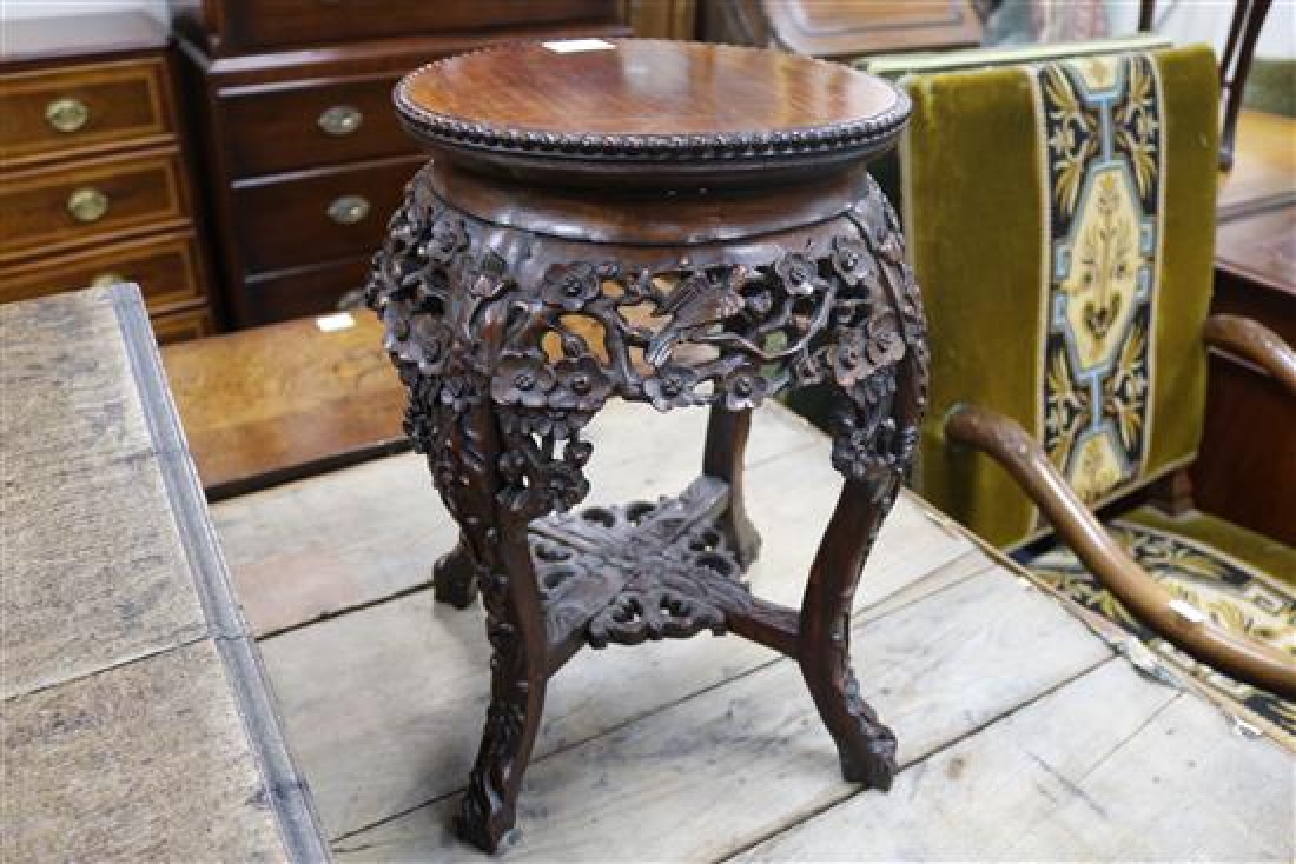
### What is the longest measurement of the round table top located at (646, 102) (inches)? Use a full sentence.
In the real world, the longest dimension of the round table top located at (646, 102) is about 12.2 in.

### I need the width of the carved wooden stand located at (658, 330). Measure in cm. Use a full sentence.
The real-world width of the carved wooden stand located at (658, 330) is close to 31.6 cm.

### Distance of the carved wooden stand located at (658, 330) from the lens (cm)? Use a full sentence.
The carved wooden stand located at (658, 330) appears at a camera distance of 100.9 cm.

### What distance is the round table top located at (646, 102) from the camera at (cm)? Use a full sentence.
Measured from the camera, the round table top located at (646, 102) is 105.5 cm away.

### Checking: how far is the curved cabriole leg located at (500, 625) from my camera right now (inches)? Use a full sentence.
The curved cabriole leg located at (500, 625) has a depth from the camera of 44.1 in.

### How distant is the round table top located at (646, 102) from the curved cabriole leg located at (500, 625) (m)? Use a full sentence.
The vector from the curved cabriole leg located at (500, 625) to the round table top located at (646, 102) has a length of 0.346 m.

